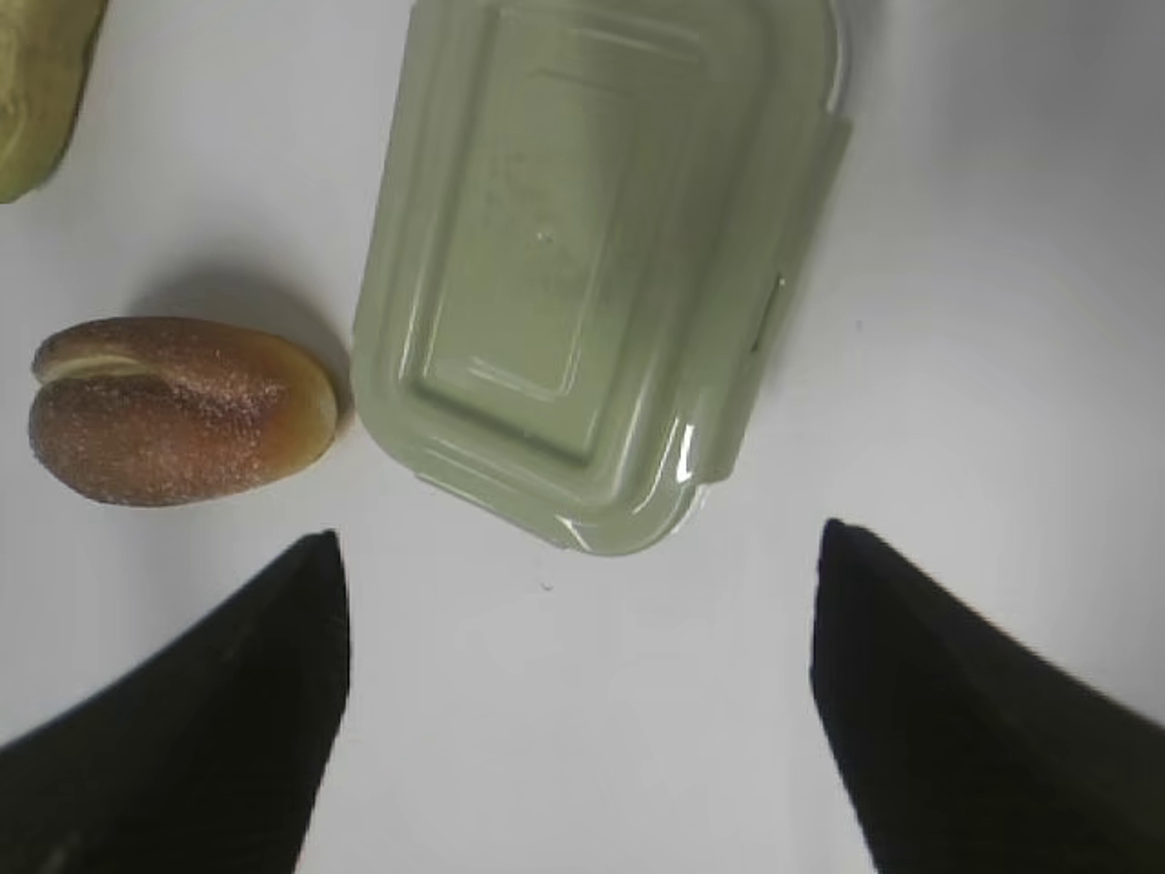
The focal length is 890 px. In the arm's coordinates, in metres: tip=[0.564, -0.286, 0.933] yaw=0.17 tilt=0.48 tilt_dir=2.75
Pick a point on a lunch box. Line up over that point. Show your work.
Lunch box: at (592, 255)
Where the gripper would land: (727, 450)
Error right in the image ≈ -0.030 m
Error up in the image ≈ 0.044 m
Image right, in the arm's axes = (cos(yaw), sin(yaw)) = (cos(0.17), sin(0.17)) = (0.986, 0.169)
Image up, in the arm's axes = (-sin(yaw), cos(yaw)) = (-0.169, 0.986)
Move = error right × image right + error up × image up = -0.030 × (0.986, 0.169) + 0.044 × (-0.169, 0.986) = (-0.037, 0.038) m
New position = tip + move = (0.564, -0.286) + (-0.037, 0.038) = (0.527, -0.248) m
Length of the move = √((-0.037)² + 0.038²) = 0.053 m
Lined up before the move (within 0.02 m)? 0.053 ≥ 0.02, so no
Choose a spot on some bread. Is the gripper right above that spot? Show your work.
Bread: at (173, 410)
Where the gripper would land: (727, 450)
Error right in the image ≈ -0.172 m
Error up in the image ≈ -0.004 m
Image right, in the arm's axes = (cos(yaw), sin(yaw)) = (cos(0.17), sin(0.17)) = (0.986, 0.169)
Image up, in the arm's axes = (-sin(yaw), cos(yaw)) = (-0.169, 0.986)
Move = error right × image right + error up × image up = -0.172 × (0.986, 0.169) + (-0.004) × (-0.169, 0.986) = (-0.169, -0.033) m
New position = tip + move = (0.564, -0.286) + (-0.169, -0.033) = (0.395, -0.319) m
Length of the move = √((-0.169)² + (-0.033)²) = 0.172 m
Lined up (within 0.02 m)? 0.172 ≥ 0.02, so no
